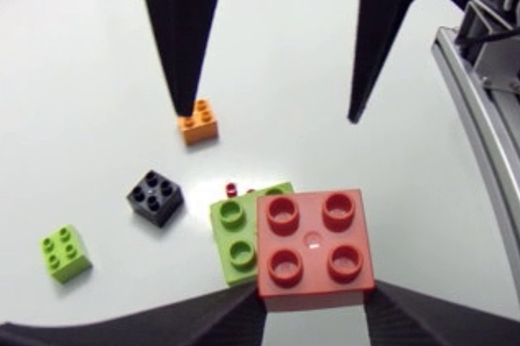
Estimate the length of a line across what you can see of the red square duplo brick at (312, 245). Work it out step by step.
Actual size ≈ 3.6 cm
Edge pixels: (309, 192), (317, 307)
Size in pixels = √((317 − 309)² + (307 − 192)²) = 115 px
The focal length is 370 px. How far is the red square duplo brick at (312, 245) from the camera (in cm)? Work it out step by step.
Distance = focal length × actual size ÷ size in pixels = 370 × 3.6 ÷ 115 = 11.6 cm
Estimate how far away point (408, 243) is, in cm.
28.1
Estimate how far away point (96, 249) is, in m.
0.249
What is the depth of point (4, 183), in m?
0.268
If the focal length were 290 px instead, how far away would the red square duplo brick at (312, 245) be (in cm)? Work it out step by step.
Distance = focal length × actual size ÷ size in pixels = 290 × 3.6 ÷ 115 = 9.1 cm
